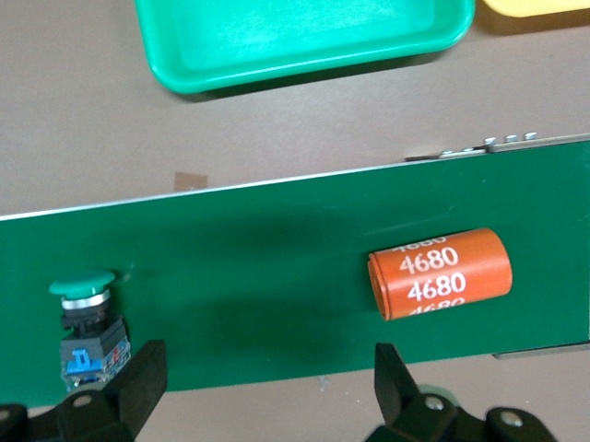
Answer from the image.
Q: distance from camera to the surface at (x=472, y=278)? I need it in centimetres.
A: Roughly 22.6 cm.
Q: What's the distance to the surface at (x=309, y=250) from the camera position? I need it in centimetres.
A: Roughly 25.2 cm.
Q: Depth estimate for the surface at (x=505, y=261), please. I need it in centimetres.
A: Roughly 22.8 cm.
